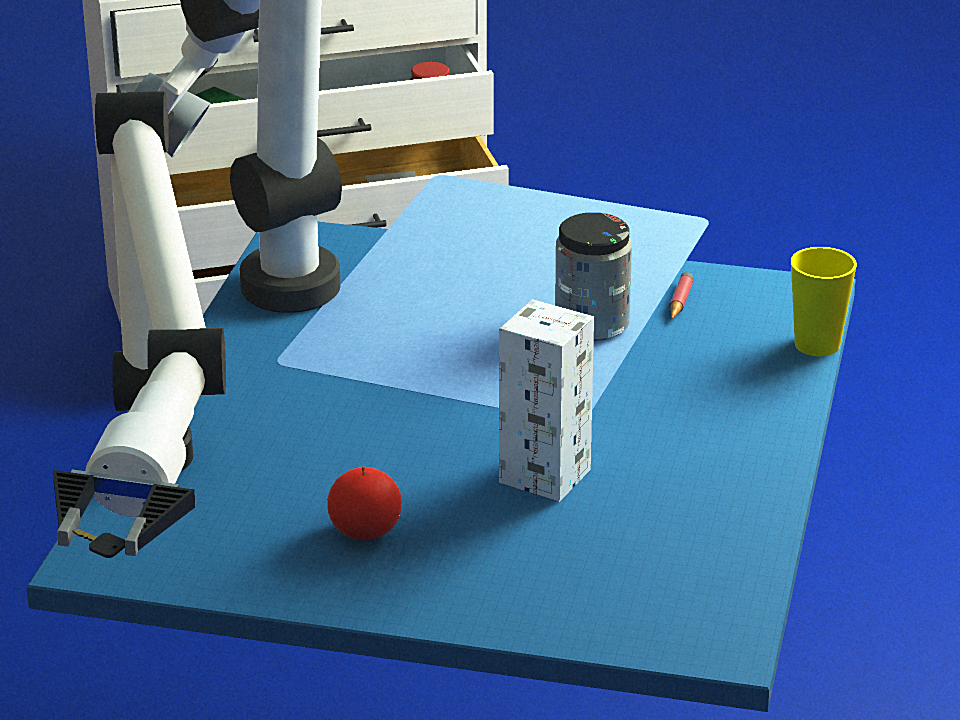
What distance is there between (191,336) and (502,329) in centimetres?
36.6

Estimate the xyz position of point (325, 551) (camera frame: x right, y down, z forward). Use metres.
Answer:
(-0.156, 0.193, 2.533)

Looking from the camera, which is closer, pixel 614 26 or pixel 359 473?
pixel 359 473

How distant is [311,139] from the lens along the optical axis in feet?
9.381

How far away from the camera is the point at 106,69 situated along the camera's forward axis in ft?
13.111

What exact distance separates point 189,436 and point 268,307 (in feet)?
1.060

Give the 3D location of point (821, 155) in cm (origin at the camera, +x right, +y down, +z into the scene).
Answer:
(66.8, -40.0, 492.5)

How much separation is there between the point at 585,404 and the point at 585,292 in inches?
10.88

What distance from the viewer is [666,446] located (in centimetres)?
269.7

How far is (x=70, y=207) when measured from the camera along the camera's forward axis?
4749mm

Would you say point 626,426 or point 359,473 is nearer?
point 359,473

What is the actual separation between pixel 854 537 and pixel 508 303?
1.062m

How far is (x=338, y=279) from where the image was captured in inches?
116.94

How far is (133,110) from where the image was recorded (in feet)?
8.215

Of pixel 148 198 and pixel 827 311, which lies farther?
pixel 827 311

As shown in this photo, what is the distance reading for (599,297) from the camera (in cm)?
285.0

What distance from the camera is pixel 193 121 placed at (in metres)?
3.103

